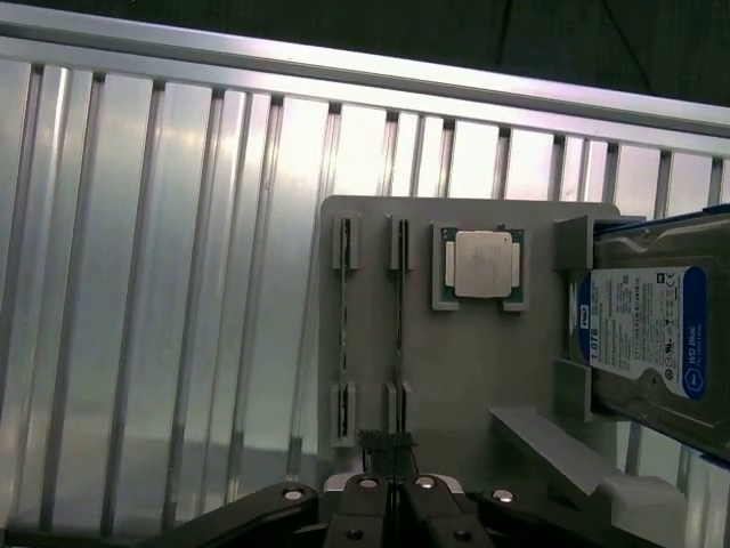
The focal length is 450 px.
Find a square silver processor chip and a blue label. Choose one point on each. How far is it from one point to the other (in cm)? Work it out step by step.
Square silver processor chip: pixel (483, 254), depth ≈ 28.9 cm
Blue label: pixel (696, 280), depth ≈ 19.6 cm
Difference in the image plane ≈ 7.2 cm
Depth difference = 28.9 - 19.6 = 9.3 cm
Straight-line distance = sqrt(difference in the image plane^2 + depth difference^2) = sqrt(7.2^2 + 9.3^2) = 11.8 cm
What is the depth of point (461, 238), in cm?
28.9
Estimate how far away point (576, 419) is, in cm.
27.8
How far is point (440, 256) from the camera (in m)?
0.291
